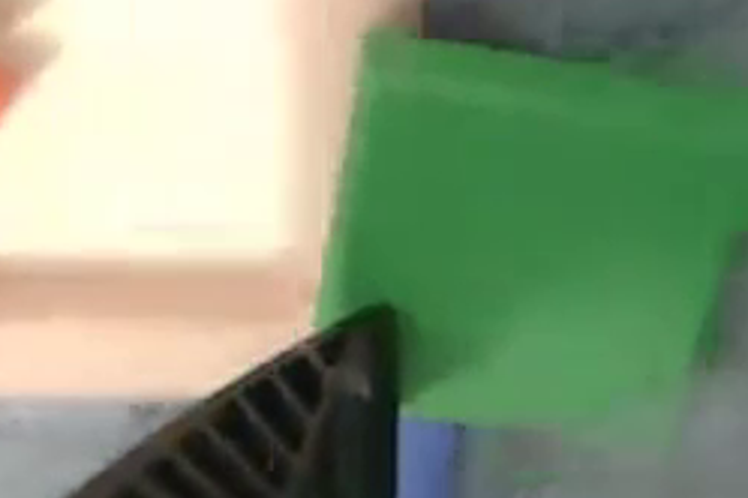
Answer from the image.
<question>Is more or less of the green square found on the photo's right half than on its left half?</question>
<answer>More</answer>
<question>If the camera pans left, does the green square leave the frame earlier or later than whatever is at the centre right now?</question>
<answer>Earlier</answer>
